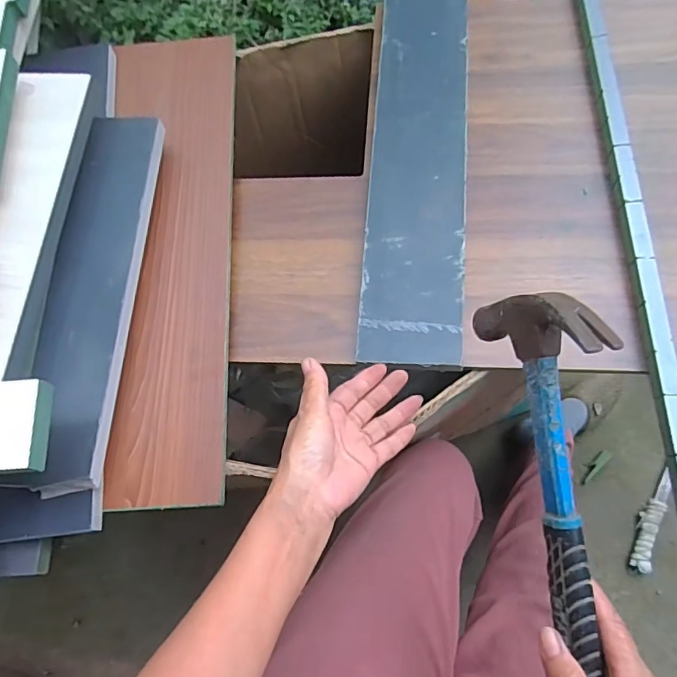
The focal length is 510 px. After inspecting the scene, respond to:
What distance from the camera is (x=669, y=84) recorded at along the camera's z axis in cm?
54.9

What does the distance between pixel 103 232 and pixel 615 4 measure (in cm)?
62.1

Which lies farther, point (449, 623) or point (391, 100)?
point (391, 100)

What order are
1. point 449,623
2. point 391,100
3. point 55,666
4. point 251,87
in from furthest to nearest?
point 55,666 > point 251,87 > point 391,100 > point 449,623

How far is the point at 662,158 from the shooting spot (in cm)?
51.2

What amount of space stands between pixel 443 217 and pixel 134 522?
0.794 m

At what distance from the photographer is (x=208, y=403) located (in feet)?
1.511

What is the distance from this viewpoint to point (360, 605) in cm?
41.5

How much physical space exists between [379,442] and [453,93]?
388 millimetres

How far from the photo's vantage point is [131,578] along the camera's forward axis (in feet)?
2.979

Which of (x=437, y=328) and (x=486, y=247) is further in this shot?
(x=486, y=247)

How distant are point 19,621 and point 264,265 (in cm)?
80.3

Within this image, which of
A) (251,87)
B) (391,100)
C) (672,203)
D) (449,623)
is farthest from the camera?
(251,87)

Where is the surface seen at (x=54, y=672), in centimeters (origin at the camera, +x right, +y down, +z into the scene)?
(-48.9, 57.6, 83.7)

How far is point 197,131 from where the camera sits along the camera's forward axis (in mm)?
587

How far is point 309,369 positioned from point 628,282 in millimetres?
302

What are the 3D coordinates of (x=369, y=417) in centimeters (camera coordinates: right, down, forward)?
(2.7, 6.7, 41.7)

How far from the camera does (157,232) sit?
0.539m

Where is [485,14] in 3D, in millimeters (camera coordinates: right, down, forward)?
(170, -367, 620)

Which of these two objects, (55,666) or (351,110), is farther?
(55,666)

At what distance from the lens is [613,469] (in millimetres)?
913

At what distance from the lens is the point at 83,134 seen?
20.36 inches

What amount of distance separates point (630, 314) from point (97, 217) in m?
0.498
